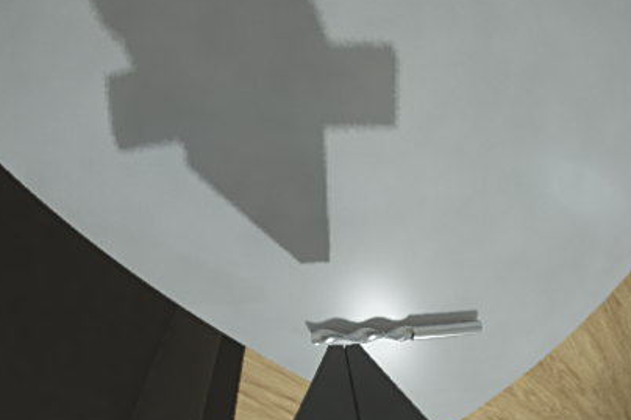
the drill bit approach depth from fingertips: 2.2 centimeters
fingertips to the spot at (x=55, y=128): 13.3 centimeters
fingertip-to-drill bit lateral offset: 2.7 centimeters right
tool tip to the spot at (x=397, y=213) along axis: 2.6 centimeters
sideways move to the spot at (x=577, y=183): 10.3 centimeters right
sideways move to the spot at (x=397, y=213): 2.0 centimeters right
